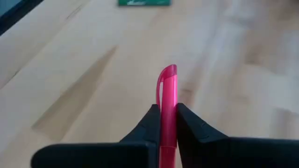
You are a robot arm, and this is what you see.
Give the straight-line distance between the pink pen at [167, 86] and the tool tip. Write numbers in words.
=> Two centimetres
